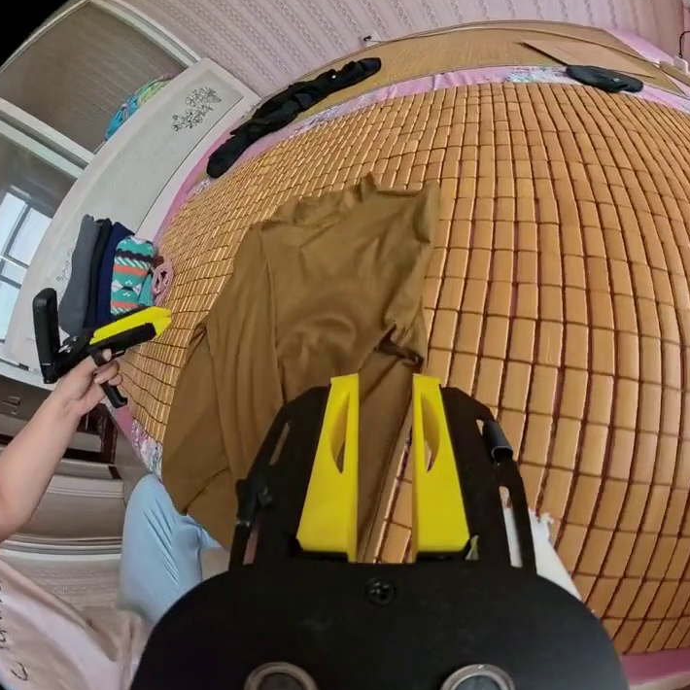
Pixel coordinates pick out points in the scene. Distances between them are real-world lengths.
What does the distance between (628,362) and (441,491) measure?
231 mm

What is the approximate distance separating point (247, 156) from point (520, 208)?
3.098 feet

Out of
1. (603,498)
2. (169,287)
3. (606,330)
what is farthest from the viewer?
(169,287)

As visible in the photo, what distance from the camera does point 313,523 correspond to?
0.059 m

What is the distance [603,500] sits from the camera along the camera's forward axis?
12.6cm

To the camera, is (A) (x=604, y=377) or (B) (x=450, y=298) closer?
(A) (x=604, y=377)

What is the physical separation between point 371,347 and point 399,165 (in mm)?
316

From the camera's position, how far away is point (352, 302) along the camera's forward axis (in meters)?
0.321

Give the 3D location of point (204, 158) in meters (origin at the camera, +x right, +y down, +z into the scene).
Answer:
(-0.782, -1.010, 1.213)

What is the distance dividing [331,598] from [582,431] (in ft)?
0.744

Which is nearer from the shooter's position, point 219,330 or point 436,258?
point 436,258

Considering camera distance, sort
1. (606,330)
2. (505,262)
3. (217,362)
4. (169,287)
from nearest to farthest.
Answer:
1. (606,330)
2. (505,262)
3. (217,362)
4. (169,287)

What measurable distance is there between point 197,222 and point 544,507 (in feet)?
3.552

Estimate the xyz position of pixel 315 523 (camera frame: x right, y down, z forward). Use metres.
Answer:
(-0.009, 0.044, 0.059)

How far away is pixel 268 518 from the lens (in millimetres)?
61

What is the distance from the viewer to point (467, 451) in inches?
2.87

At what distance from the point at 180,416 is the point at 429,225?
502 millimetres

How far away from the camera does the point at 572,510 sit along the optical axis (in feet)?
0.453

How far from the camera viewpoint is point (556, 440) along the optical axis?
0.166 meters

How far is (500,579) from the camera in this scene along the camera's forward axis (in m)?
0.035

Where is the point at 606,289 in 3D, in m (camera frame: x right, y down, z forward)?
(0.239, -0.061, 0.177)

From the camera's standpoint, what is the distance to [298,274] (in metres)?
0.399

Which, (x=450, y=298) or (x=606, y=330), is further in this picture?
(x=450, y=298)
